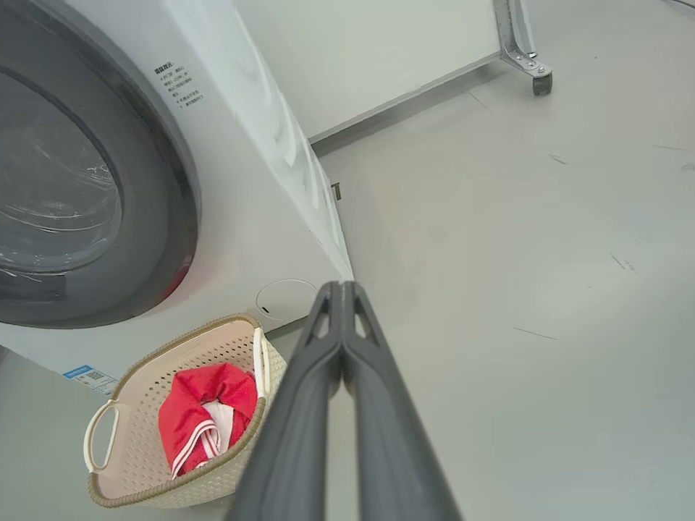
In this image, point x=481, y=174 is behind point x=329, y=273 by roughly 18.3 cm.
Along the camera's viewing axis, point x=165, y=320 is 56.8 cm out.
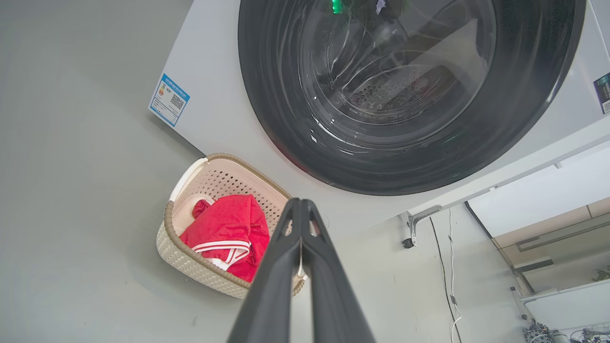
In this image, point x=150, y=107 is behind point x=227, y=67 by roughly 10.2 cm.
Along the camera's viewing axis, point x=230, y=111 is 47.2 cm out.
